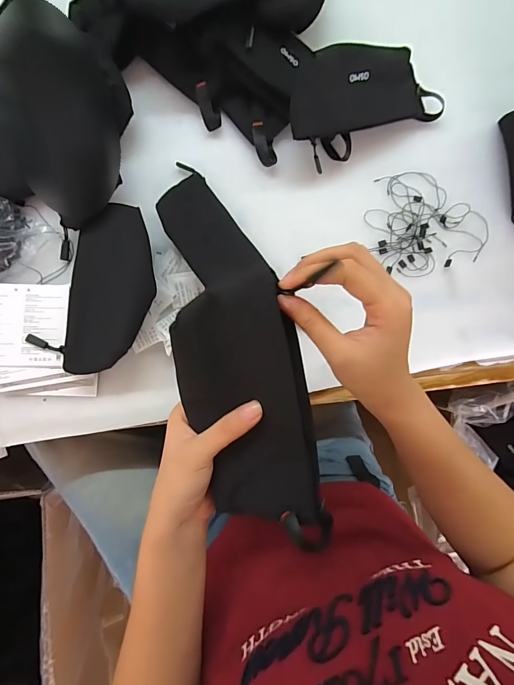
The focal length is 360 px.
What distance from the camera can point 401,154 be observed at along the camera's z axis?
47.5 centimetres

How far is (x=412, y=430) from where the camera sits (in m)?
0.27

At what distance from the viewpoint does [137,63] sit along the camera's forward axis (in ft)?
1.49

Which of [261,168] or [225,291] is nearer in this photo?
[225,291]

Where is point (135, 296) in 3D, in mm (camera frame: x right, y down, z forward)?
(-129, -49, 382)

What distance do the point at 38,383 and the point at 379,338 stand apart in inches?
14.23

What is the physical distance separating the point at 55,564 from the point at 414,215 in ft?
2.39

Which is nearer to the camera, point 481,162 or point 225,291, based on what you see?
point 225,291

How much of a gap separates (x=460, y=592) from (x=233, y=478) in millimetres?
171

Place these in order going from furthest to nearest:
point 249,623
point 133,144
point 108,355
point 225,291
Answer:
point 133,144 → point 108,355 → point 249,623 → point 225,291

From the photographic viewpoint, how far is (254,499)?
0.28 m

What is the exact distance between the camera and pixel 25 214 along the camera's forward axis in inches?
16.68

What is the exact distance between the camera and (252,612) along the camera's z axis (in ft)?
0.95

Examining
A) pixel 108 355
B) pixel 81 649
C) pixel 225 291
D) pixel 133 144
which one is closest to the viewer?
pixel 225 291

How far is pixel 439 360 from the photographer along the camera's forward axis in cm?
44.7

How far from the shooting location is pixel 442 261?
455 mm

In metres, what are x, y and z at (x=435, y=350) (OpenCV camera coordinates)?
(0.224, 0.010, 0.451)

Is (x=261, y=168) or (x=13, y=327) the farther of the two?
(x=261, y=168)

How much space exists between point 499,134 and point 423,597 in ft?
1.82

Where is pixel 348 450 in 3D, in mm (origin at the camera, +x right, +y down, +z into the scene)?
(124, 146, 484)

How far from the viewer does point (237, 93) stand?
44.7 cm

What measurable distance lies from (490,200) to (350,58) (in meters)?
0.25

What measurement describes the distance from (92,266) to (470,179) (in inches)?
19.18
